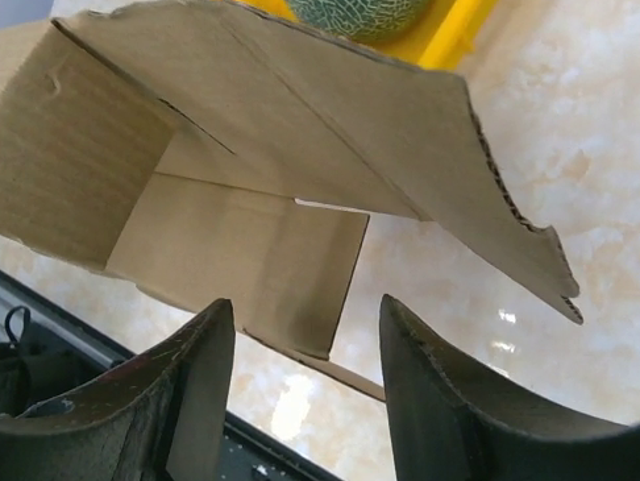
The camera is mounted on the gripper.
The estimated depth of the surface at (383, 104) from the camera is 8 cm.
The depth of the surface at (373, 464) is 39 cm.
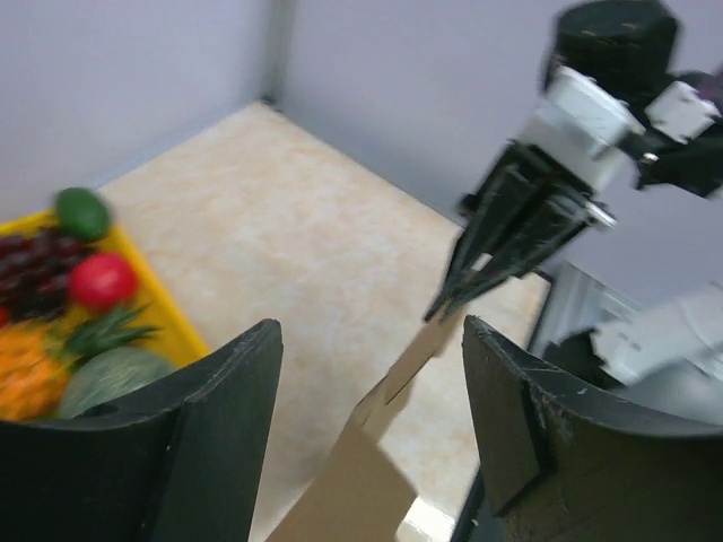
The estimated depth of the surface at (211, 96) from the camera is 83 cm.
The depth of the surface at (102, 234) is 54 cm.
